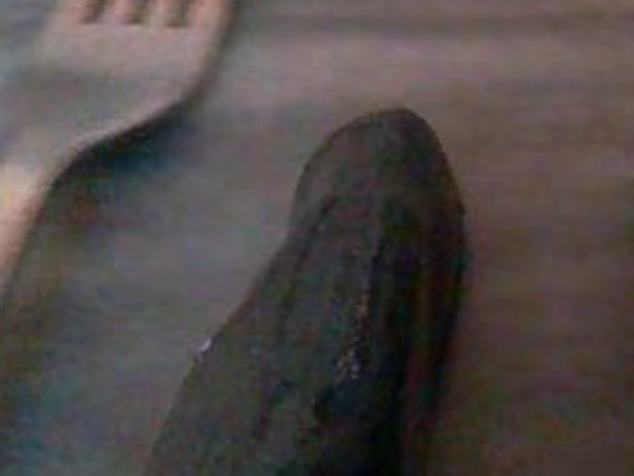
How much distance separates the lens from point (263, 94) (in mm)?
120

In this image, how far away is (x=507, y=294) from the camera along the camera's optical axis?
3.83 inches

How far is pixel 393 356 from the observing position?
69 mm

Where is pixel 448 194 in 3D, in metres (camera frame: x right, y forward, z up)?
(0.014, 0.099, 0.005)

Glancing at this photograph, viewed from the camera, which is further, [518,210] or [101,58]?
[101,58]

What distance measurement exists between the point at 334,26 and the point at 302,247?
5.3 cm

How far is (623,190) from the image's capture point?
10.3 centimetres

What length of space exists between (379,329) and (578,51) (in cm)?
6.3

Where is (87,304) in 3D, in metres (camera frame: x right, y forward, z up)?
(-0.024, 0.106, -0.007)

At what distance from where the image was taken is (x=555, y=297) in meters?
0.10

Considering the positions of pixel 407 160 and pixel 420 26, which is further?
pixel 420 26

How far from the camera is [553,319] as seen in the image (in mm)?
95

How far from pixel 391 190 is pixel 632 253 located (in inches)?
1.17

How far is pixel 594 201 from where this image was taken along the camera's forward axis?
0.337 ft

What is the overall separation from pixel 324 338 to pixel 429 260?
0.02m

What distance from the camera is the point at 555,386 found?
0.09 m

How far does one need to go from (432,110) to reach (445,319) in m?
0.03

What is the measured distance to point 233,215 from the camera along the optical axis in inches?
4.31

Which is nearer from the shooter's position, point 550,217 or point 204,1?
point 550,217

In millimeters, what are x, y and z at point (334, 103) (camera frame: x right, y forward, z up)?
(2, 117, 17)
